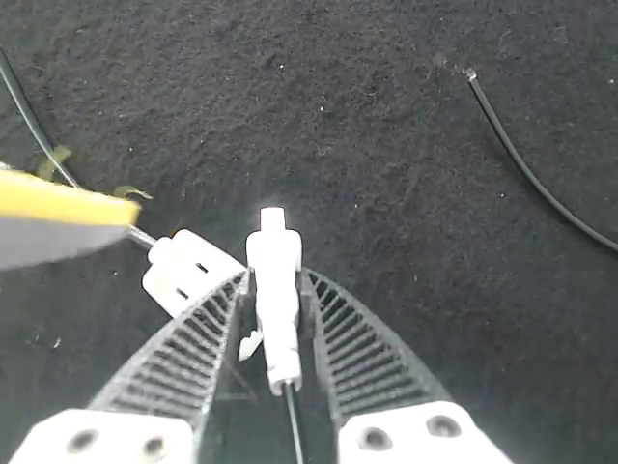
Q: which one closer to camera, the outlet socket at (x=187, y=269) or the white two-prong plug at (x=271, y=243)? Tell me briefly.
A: The white two-prong plug, by the look of it.
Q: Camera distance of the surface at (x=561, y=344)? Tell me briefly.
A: Depth: 16.0cm.
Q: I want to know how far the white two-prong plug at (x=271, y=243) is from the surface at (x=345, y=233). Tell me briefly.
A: That's roughly 5.5cm.
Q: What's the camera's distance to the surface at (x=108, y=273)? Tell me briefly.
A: The surface at (x=108, y=273) sits about 18.7cm away.
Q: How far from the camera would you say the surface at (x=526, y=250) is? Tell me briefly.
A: Roughly 16.9cm.
